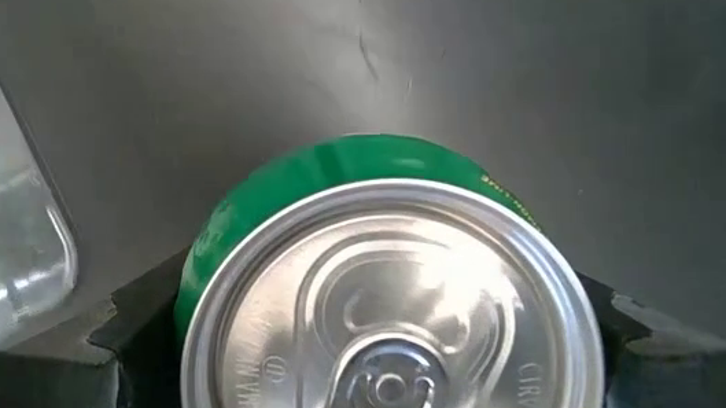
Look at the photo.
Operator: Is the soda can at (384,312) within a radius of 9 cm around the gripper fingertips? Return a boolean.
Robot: True
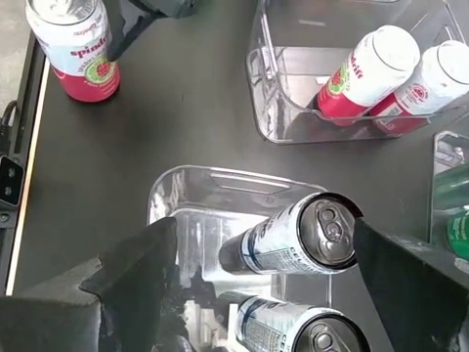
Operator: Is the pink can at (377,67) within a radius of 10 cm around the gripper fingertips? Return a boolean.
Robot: False
